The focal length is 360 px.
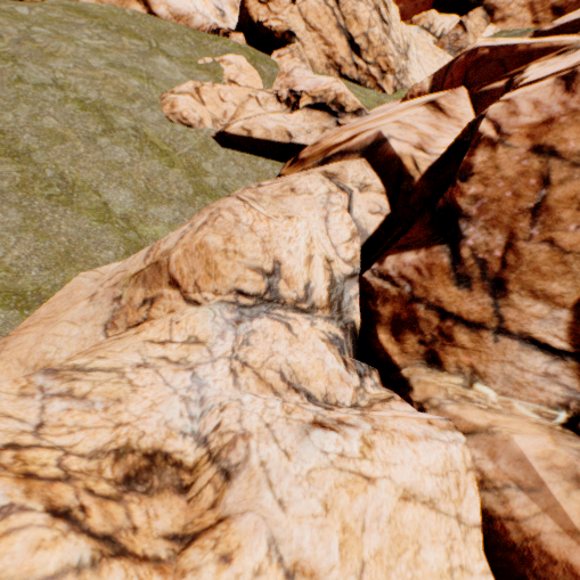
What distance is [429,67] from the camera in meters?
21.3

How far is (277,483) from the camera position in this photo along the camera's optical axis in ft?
12.3

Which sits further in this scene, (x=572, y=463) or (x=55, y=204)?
(x=55, y=204)

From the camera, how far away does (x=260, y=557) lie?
3.12m

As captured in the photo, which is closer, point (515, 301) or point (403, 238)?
point (515, 301)

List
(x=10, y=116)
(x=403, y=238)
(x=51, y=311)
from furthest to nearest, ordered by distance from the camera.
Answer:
(x=10, y=116) → (x=51, y=311) → (x=403, y=238)

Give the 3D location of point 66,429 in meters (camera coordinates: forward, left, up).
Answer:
(3.68, 2.25, -1.42)

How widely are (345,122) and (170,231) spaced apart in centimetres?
786

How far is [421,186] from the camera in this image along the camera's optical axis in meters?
8.58

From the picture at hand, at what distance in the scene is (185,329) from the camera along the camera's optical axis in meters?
6.01

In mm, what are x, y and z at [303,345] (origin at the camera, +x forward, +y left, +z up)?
(6130, -242, -968)

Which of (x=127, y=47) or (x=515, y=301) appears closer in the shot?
(x=515, y=301)

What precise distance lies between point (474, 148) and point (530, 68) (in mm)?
6320

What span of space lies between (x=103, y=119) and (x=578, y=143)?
12.9 meters

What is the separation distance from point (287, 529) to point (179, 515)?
3.87 ft

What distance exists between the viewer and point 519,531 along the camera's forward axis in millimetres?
3758

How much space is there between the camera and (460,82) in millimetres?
12641

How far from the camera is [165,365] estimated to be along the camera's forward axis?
17.0ft

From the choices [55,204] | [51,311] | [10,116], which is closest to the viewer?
[51,311]

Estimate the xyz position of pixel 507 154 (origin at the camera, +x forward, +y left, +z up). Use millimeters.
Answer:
(6073, -3619, 2224)

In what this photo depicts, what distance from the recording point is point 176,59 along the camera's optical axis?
54.4ft

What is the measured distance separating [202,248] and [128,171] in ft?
20.8

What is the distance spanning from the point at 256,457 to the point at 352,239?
513 centimetres
